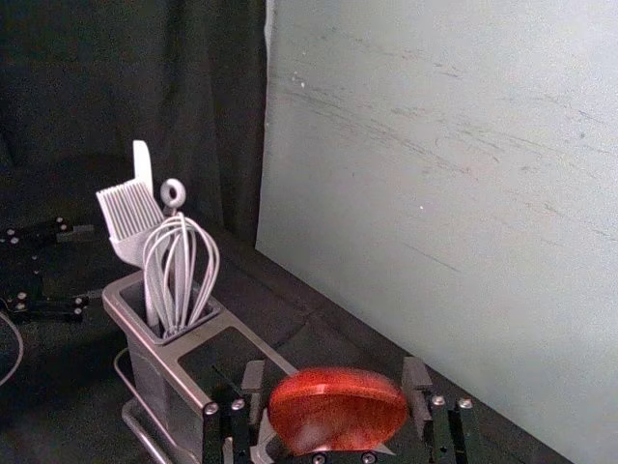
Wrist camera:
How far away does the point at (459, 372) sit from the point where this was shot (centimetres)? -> 81.8 centimetres
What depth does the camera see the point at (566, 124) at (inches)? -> 21.1 inches
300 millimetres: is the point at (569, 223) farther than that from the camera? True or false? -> true
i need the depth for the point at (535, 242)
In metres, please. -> 0.620 metres
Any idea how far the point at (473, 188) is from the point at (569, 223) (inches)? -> 5.9 inches
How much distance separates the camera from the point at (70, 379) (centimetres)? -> 38.0 centimetres
